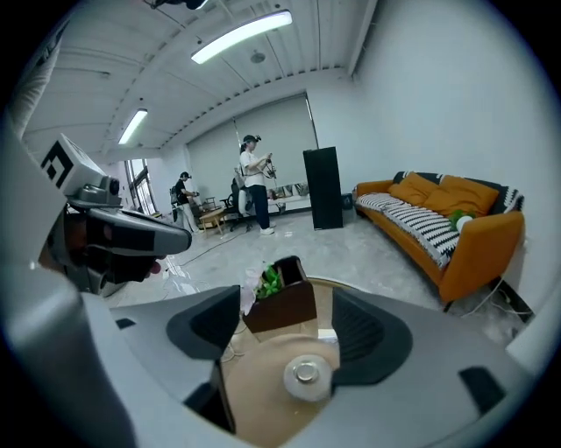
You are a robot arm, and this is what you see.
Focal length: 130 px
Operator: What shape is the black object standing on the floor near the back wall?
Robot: It is a tall, upright rectangular box.
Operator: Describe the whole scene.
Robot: A wide-angle view from a gripper shows a bright room with white walls, a shiny floor and ceiling lights. A brown box with something green by it sits on a round tan surface in front, and an orange sofa with a striped cover stands on the right. Two people wearing headgear stand further back in the room.
Operator: The person at (254, 183) is less than 0.95 metres from camera, true? Return a boolean.
Robot: false
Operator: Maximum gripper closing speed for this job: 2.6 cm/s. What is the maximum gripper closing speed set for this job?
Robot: 2.6 cm/s
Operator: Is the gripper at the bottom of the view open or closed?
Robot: The gripper is open, with a gap between its two jaws.
